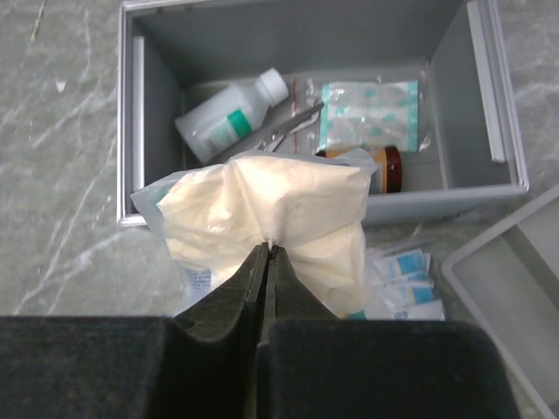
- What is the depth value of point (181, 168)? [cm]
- 34.8 cm
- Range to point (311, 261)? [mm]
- 144 mm
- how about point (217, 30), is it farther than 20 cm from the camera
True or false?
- true
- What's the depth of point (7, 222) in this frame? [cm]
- 37.4 cm
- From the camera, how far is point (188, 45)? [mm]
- 313 mm
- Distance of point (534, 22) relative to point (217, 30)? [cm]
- 30.6 cm
